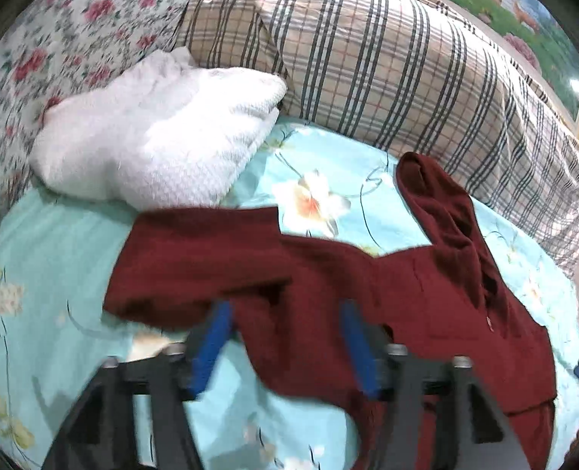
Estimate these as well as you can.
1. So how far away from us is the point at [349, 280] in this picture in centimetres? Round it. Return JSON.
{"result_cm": 19}
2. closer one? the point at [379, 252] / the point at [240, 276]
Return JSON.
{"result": "point at [240, 276]"}
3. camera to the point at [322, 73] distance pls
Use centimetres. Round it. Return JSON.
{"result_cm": 33}
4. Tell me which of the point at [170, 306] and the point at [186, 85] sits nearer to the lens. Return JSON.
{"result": "point at [170, 306]"}
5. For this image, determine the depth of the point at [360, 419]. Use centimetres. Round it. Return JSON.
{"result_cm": 13}
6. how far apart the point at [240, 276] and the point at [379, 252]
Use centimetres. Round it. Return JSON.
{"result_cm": 18}
